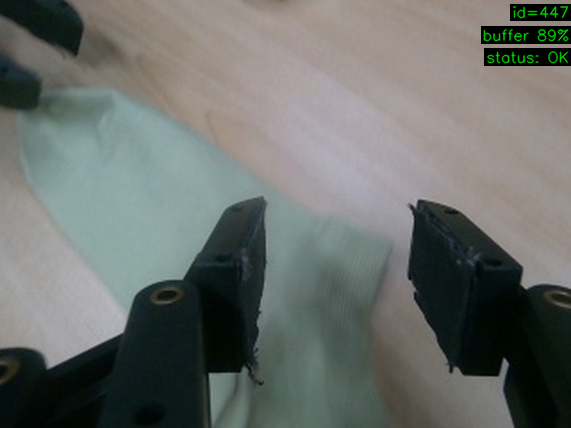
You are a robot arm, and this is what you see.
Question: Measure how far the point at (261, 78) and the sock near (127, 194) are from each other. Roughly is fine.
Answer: 9 cm

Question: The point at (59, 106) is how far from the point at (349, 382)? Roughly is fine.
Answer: 19 cm

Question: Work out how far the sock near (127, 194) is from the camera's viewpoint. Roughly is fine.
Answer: 17 cm

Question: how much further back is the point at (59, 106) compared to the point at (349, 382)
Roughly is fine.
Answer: 7 cm

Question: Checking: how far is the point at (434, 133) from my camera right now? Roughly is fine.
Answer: 17 cm

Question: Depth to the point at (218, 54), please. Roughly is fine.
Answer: 21 cm

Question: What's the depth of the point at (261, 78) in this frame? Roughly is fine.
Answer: 20 cm

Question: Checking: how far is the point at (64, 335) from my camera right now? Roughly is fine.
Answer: 15 cm

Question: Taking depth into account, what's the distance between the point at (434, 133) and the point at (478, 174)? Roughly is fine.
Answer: 3 cm

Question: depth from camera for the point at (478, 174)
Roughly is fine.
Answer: 16 cm

